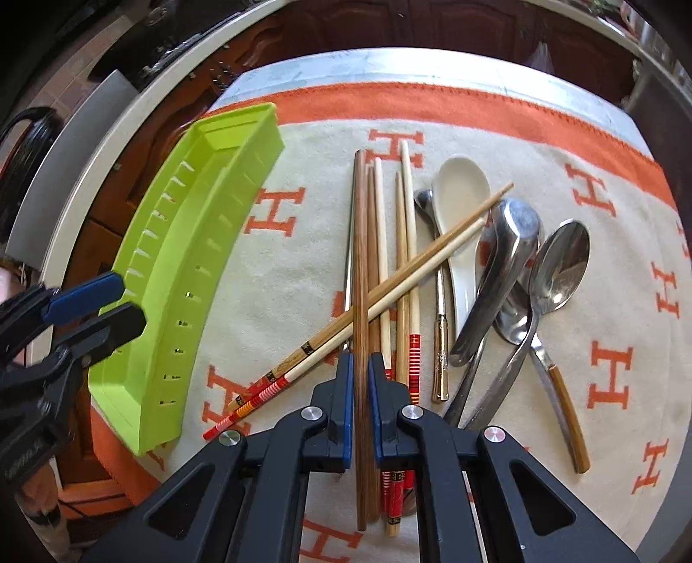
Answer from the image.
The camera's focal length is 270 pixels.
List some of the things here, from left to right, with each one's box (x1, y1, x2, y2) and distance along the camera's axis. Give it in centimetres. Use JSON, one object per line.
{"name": "green plastic basket", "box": [88, 104, 283, 456], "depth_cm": 21.9}
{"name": "metal spoon", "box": [414, 189, 449, 402], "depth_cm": 17.6}
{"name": "white spoon", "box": [432, 156, 490, 339], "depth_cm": 16.2}

